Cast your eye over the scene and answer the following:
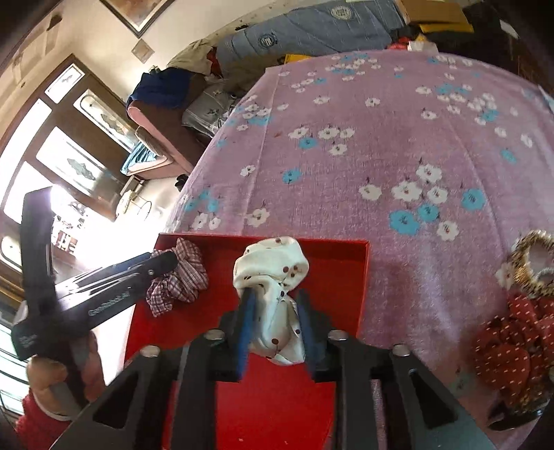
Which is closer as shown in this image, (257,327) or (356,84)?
(257,327)

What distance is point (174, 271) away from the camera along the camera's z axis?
0.20 meters

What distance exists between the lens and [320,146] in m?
0.23

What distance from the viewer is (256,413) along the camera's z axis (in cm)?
13.2

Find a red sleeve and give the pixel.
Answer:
(38, 425)

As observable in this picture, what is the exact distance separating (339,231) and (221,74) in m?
1.87

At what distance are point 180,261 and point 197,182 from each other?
0.15 metres

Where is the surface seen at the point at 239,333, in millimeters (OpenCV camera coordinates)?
(-14, 38, 80)

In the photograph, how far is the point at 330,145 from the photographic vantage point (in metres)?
0.22

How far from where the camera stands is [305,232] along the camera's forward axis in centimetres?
19.0

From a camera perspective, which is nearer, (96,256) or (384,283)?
(384,283)

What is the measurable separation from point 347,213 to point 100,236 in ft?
12.57

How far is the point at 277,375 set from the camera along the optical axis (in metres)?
0.14

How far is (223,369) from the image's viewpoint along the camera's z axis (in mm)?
61

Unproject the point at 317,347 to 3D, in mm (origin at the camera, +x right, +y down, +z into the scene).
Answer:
(17, 41, 73)

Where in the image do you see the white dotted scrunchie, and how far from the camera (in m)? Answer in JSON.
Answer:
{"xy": [274, 273], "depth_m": 0.119}

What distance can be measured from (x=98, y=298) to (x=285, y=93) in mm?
403

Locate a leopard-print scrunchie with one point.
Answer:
(533,263)

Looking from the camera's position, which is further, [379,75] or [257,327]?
[379,75]

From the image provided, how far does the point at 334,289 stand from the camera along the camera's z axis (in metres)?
0.15
